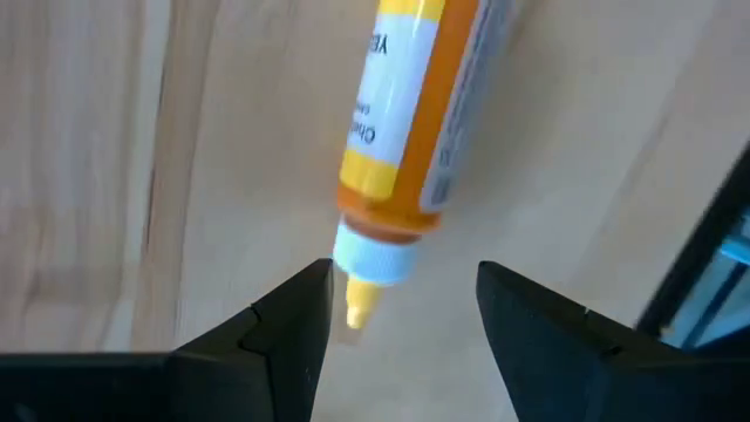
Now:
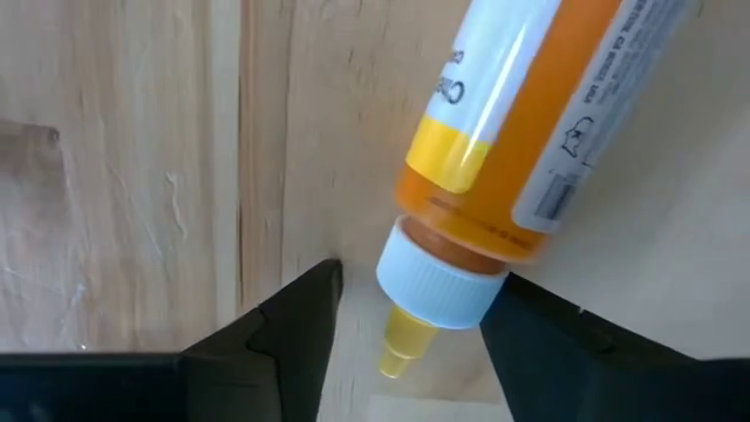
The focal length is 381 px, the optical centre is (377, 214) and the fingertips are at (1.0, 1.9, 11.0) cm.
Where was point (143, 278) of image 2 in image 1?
[54, 223]
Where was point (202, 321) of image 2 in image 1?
[108, 262]
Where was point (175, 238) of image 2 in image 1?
[90, 191]
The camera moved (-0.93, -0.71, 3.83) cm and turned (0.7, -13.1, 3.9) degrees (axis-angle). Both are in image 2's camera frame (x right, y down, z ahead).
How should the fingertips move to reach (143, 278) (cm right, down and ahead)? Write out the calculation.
Same point in image 1: (54, 223)
Lens distortion: small
Without the rotation = (54, 223) rotated by (-0.7, 13.1, -3.9) degrees = (182, 242)
Shift in x = 182 − 143 = 39 px
Pixels from centre = 182 − 377 = -195 px
Depth = (focal length × move right − pixels from centre × move ahead) / shift = (381 × (-0.93) − (-195) × 3.83) / 39 = (-354.33 − (-746.85)) / 39 = 392.52 / 39 = 10.1 cm
Right of the camera = (x − centre x) × depth / focal length = (143 − 377) × 10.1 / 381 = -6.2 cm
Down from the camera = (y − centre y) × depth / focal length = (278 − 214) × 10.1 / 381 = 1.7 cm
From the fingertips = (right, down, depth) − fingertips = (-6.2, 1.7, 10.1) − (1.0, 1.9, 11.0) = (-7.2, -0.2, -0.9) cm
If I closed now, would that point be between the fingertips? no
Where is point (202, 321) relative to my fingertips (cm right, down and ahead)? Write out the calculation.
Same point in image 1: (108, 262)
Lens distortion: small
Without the rotation = (108, 262) rotated by (-0.7, 13.1, -3.9) degrees = (225, 274)
Shift in y = 274 − 321 = -47 px
Pixels from centre = 274 − 214 = 60 px
Depth = (focal length × move down − pixels from centre × move ahead) / shift = (381 × (-0.71) − 60 × 3.83) / (-47) = (-270.51 − 229.8) / (-47) = -500.31 / (-47) = 10.6 cm
Right of the camera = (x − centre x) × depth / focal length = (202 − 377) × 10.6 / 381 = -4.9 cm
Down from the camera = (y − centre y) × depth / focal length = (321 − 214) × 10.6 / 381 = 3.0 cm
From the fingertips = (right, down, depth) − fingertips = (-4.9, 3.0, 10.6) − (1.0, 1.9, 11.0) = (-5.9, 1.1, -0.4) cm
If I closed now, would that point be between the fingertips? no
